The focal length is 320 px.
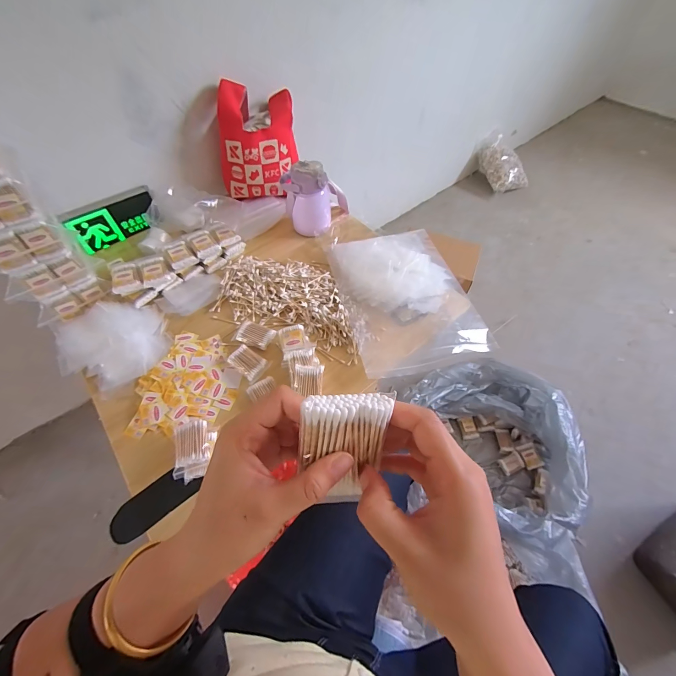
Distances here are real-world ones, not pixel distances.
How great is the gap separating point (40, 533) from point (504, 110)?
267.4 centimetres

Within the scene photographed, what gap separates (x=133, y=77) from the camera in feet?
2.295

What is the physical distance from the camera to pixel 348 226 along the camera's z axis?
35.05 inches

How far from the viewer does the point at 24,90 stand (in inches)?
25.77

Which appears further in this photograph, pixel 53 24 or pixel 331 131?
pixel 331 131

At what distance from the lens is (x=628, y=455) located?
1007 millimetres

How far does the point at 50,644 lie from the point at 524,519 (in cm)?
93.8

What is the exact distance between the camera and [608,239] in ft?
5.497

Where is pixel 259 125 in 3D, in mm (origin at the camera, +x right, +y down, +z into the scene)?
(-206, -562, 845)

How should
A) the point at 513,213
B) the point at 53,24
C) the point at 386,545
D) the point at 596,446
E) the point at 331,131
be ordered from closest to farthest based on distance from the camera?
the point at 386,545 < the point at 53,24 < the point at 596,446 < the point at 331,131 < the point at 513,213

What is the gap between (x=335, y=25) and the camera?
0.980 m

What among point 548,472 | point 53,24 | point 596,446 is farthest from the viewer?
point 596,446

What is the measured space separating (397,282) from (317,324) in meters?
0.204

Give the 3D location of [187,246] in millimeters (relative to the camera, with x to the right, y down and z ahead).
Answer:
(-357, -217, 759)

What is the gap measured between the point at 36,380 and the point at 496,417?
57.21 inches

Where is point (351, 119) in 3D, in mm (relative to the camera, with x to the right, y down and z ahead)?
(52, -838, 1228)

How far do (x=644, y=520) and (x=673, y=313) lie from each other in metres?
0.845

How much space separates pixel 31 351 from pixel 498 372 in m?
1.469

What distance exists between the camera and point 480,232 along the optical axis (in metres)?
1.700

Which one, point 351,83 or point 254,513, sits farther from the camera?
point 351,83

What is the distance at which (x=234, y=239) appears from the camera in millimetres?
806

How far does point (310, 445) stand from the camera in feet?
0.655
